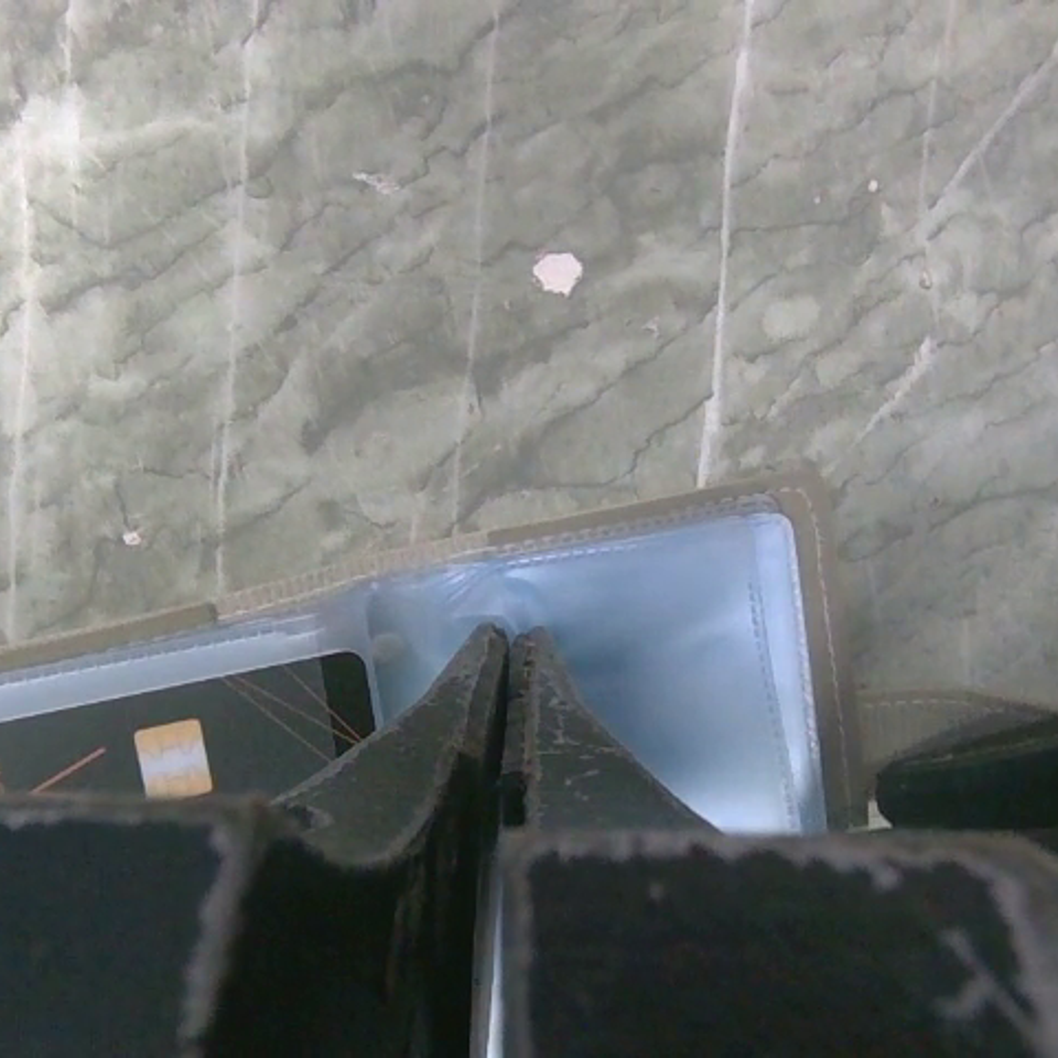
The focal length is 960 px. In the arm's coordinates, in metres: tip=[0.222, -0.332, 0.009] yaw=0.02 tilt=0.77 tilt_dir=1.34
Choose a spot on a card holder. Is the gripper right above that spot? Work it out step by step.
Card holder: at (673, 585)
Where the gripper would land: (503, 635)
Offset right in the image ≈ 0.027 m
Offset up in the image ≈ 0.008 m
Image right, in the arm's axes = (cos(yaw), sin(yaw)) = (cos(0.02), sin(0.02)) = (1.000, 0.020)
Image up, in the arm's axes = (-sin(yaw), cos(yaw)) = (-0.020, 1.000)
Move = offset right × image right + offset up × image up = 0.027 × (1.000, 0.020) + 0.008 × (-0.020, 1.000) = (0.027, 0.009) m
Target = tip + move = (0.222, -0.332) + (0.027, 0.009) = (0.249, -0.323) m
Length of the move = √(0.027² + 0.009²) = 0.028 m
Lined up (within 0.02 m)? 0.028 ≥ 0.02, so no
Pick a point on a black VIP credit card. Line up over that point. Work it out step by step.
Black VIP credit card: at (239, 732)
Where the gripper would land: (503, 635)
Offset right in the image ≈ -0.040 m
Offset up in the image ≈ -0.009 m
Image right, in the arm's axes = (cos(yaw), sin(yaw)) = (cos(0.02), sin(0.02)) = (1.000, 0.020)
Image up, in the arm's axes = (-sin(yaw), cos(yaw)) = (-0.020, 1.000)
Move = offset right × image right + offset up × image up = -0.040 × (1.000, 0.020) + (-0.009) × (-0.020, 1.000) = (-0.040, -0.010) m
Target = tip + move = (0.222, -0.332) + (-0.040, -0.010) = (0.182, -0.342) m
Length of the move = √((-0.040)² + (-0.010)²) = 0.041 m
Lined up to begin with (within 0.02 m)? 0.041 ≥ 0.02, so no
